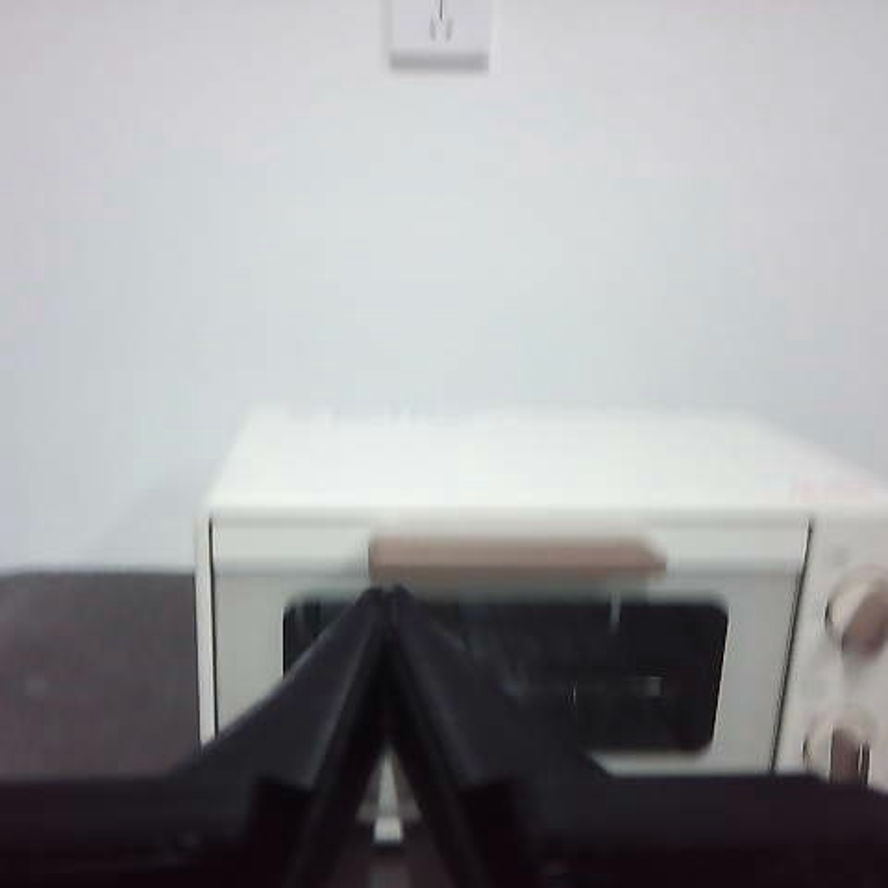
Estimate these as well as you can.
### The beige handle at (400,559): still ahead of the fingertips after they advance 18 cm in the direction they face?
Yes

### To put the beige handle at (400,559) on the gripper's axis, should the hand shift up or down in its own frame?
Down

